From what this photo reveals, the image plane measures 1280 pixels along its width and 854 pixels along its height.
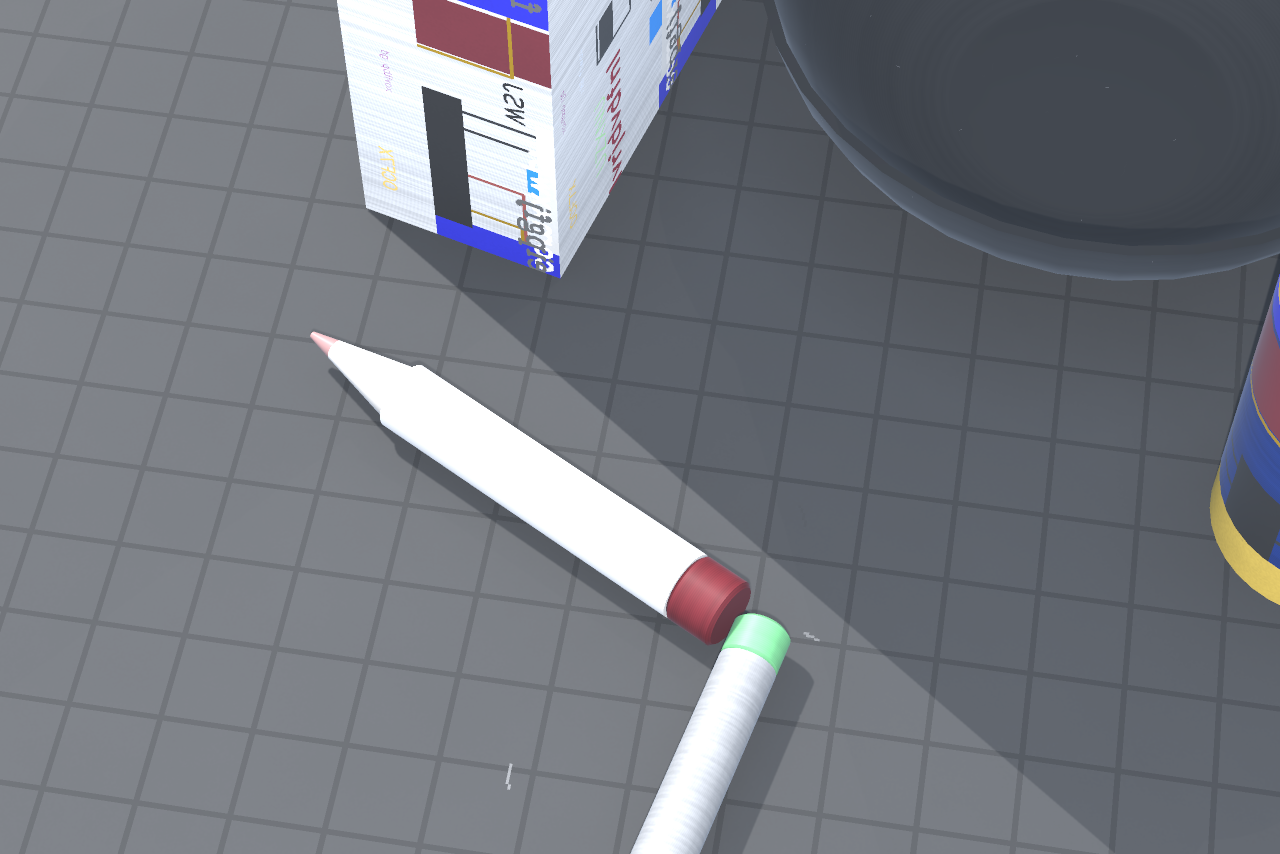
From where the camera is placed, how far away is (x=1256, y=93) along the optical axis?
2.546 ft

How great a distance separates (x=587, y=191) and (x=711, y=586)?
0.13 metres

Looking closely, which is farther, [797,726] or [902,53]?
[902,53]

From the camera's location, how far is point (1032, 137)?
77.0 cm

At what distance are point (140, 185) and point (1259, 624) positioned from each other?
0.33m

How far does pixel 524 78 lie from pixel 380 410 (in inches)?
3.75

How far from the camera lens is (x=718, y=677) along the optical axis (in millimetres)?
666

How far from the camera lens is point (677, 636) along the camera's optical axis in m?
0.69

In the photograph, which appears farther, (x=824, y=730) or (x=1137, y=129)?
(x=1137, y=129)

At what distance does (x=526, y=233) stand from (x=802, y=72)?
0.09m

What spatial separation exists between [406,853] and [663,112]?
23.6 cm

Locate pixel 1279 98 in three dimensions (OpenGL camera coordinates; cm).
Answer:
(17.9, 9.2, -77.3)

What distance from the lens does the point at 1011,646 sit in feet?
2.25

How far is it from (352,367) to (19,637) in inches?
4.28

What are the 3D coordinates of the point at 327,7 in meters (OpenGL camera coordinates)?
(-0.091, 0.122, -0.803)

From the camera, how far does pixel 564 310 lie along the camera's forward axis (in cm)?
74.2

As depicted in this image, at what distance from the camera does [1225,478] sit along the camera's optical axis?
2.252ft

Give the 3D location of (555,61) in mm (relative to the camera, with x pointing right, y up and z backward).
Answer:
(-21, 90, -677)

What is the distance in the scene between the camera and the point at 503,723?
0.67 m

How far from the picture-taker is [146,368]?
73.3cm
